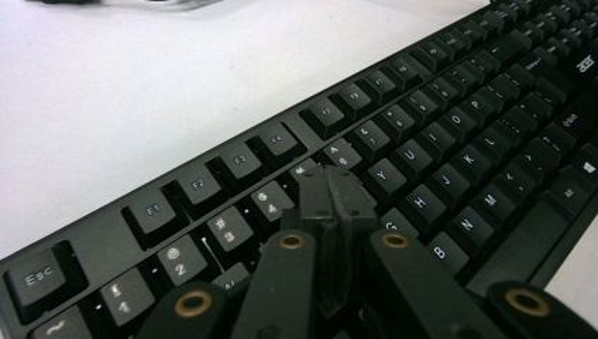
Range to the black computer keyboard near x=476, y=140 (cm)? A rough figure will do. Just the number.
15
